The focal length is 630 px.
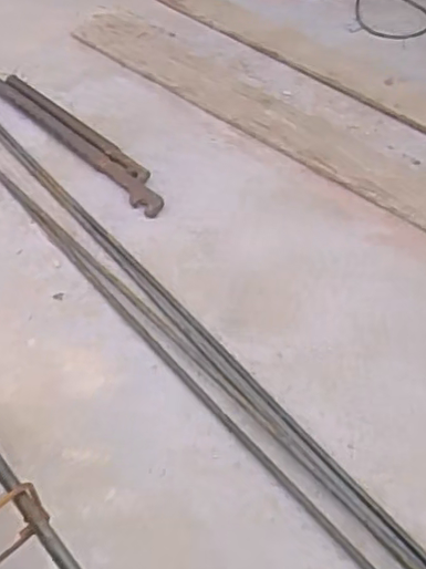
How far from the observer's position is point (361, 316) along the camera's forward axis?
86.1 centimetres

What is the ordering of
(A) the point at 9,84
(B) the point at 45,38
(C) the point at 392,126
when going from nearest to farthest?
(C) the point at 392,126 → (A) the point at 9,84 → (B) the point at 45,38

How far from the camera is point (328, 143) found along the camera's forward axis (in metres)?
1.123

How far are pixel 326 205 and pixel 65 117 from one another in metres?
0.531

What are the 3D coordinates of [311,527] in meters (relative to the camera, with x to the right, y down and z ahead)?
(0.105, 0.254, 0.696)

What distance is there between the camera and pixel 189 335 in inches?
33.69

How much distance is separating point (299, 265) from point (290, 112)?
0.402 metres

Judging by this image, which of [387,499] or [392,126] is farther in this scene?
[392,126]

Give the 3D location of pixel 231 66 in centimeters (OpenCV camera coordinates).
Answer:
(4.2, -50.3, 141.0)

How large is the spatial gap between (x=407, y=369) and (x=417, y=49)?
0.880 meters

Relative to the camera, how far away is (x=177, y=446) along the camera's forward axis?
2.494ft

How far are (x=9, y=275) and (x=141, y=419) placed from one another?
0.324m

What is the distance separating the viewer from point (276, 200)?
41.19 inches

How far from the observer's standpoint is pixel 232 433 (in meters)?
0.763

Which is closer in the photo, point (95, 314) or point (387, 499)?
point (387, 499)

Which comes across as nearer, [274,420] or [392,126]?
[274,420]

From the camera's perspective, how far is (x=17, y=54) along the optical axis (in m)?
1.575

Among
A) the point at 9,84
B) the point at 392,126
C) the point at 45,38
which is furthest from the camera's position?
the point at 45,38

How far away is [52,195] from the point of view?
107.2cm

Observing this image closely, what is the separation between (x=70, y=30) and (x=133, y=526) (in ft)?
4.225

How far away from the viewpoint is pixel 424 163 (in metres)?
1.082

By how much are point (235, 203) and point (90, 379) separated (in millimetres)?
388

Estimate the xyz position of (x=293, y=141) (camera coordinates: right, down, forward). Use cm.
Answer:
(14.9, -26.4, 113.1)
